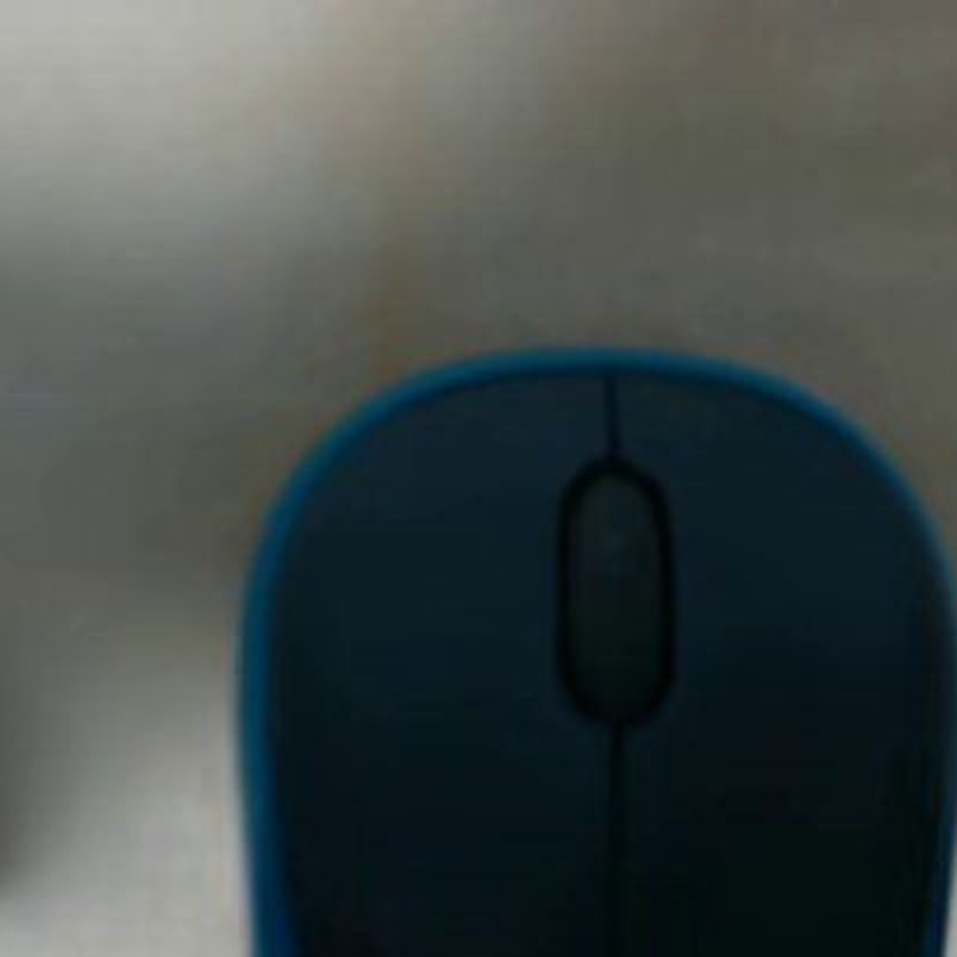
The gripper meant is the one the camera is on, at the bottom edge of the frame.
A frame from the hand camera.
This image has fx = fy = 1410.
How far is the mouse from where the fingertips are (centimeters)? 2.8
